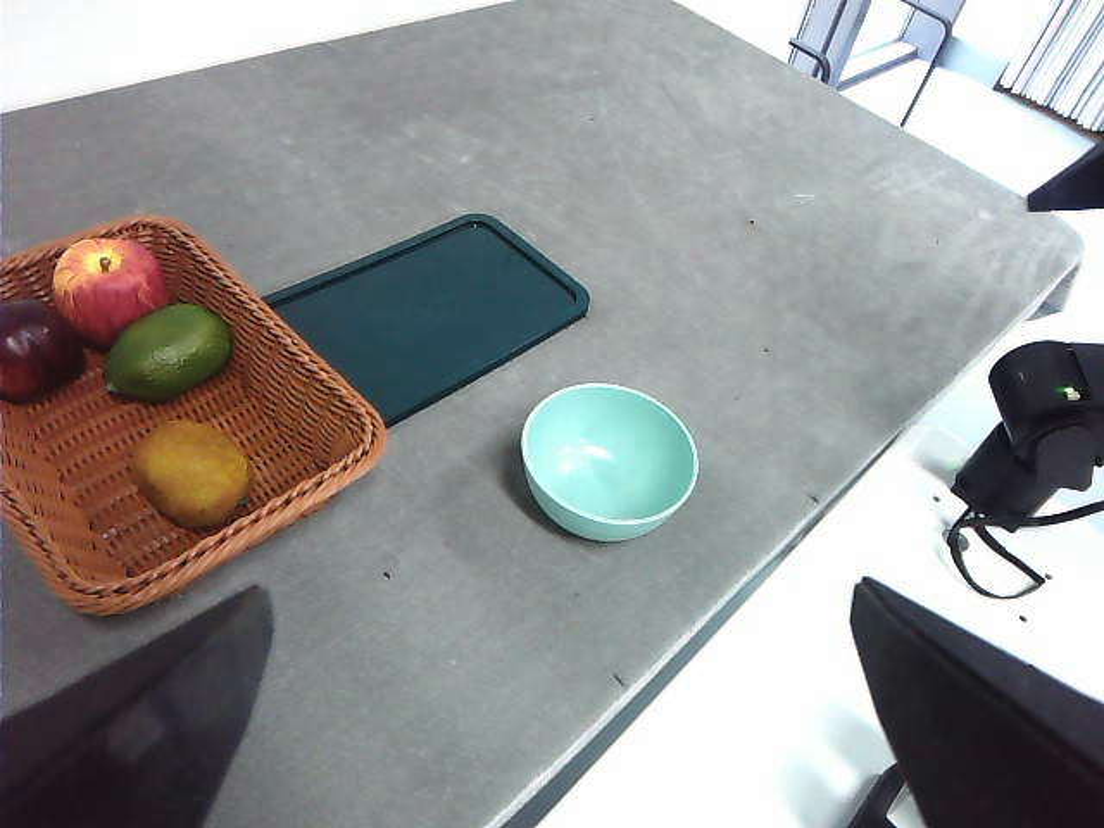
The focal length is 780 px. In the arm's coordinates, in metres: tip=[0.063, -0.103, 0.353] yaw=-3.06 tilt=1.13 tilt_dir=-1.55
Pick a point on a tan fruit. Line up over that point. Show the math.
Tan fruit: at (190, 471)
Spot straight below the gripper: below the picture
Gap right in the picture: about -0.188 m
Gap up in the picture: about 0.233 m
Picture right, in the arm's axes = (cos(yaw), sin(yaw)) = (cos(-3.06), sin(-3.06)) = (-0.997, -0.082)
Picture up, in the arm's axes = (-sin(yaw), cos(yaw)) = (0.082, -0.997)
Move = gap right * picture right + gap up * picture up = -0.188 * (-0.997, -0.082) + 0.233 * (0.082, -0.997) = (0.207, -0.217) m
New position = tip + move = (0.063, -0.103) + (0.207, -0.217) = (0.270, -0.320) m
Length of the move = sqrt(0.207^2 + (-0.217)^2) = 0.300 m
Lined up to begin with (within 0.02 m)? 0.300 >= 0.02, so no
